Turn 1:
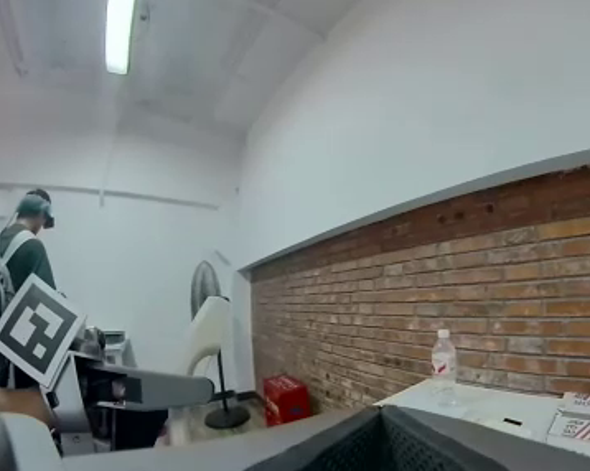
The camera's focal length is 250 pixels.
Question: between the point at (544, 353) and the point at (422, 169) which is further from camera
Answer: the point at (422, 169)

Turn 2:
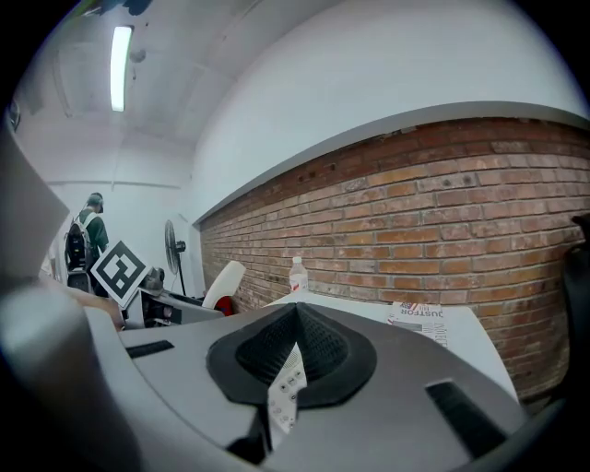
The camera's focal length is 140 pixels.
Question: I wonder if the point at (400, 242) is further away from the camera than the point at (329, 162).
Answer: no

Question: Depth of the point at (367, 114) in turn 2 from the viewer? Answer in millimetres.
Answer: approximately 372 mm

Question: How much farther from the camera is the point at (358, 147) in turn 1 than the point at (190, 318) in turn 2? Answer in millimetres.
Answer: 1029 mm

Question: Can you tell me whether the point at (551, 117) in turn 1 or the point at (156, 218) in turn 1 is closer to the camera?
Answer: the point at (551, 117) in turn 1

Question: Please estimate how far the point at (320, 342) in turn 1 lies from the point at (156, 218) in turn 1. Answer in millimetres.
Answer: approximately 2310 mm

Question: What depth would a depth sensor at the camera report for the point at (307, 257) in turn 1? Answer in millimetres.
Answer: approximately 1768 mm

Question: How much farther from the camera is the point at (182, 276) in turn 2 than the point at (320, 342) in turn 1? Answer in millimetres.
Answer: 574 mm

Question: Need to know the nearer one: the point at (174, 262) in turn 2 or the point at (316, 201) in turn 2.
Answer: the point at (316, 201) in turn 2

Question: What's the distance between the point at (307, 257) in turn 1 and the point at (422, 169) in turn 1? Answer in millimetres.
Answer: approximately 1103 mm

